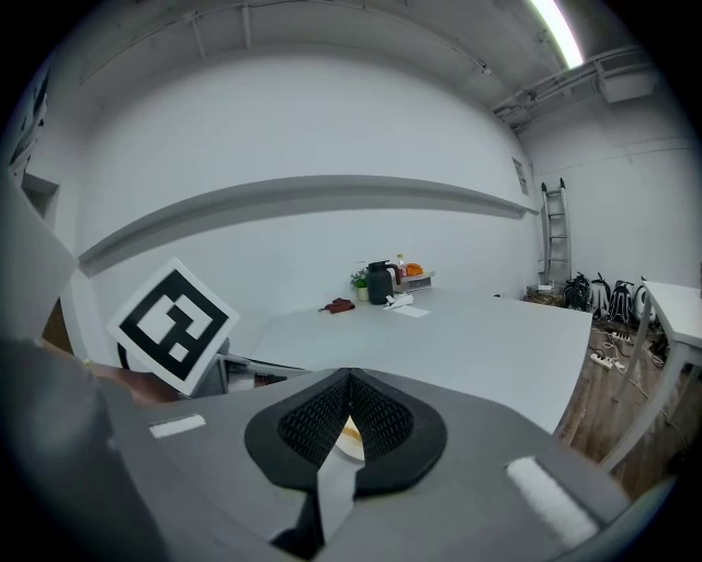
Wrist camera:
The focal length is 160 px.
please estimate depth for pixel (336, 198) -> Around 968 mm.
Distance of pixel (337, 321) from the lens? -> Roughly 705 mm from the viewpoint.
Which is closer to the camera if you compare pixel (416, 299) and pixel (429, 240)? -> That's pixel (416, 299).
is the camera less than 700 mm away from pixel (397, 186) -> No
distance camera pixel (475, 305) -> Approximately 565 mm.
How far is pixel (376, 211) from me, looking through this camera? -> Roughly 1047 mm from the viewpoint.
